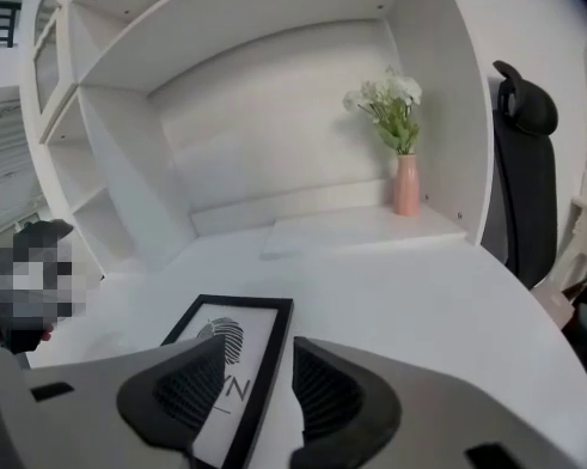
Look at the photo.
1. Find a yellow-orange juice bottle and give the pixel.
not in the image
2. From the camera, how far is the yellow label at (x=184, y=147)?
not visible
3. Which is nearer in depth, the white worktop at (x=419, y=296) or the surface at (x=407, y=117)?
the white worktop at (x=419, y=296)
4. Which is at a greater distance from the camera, the surface at (x=209, y=245) or the surface at (x=408, y=177)?
the surface at (x=209, y=245)
5. Estimate the camera's range to the surface at (x=193, y=361).
6.1 cm
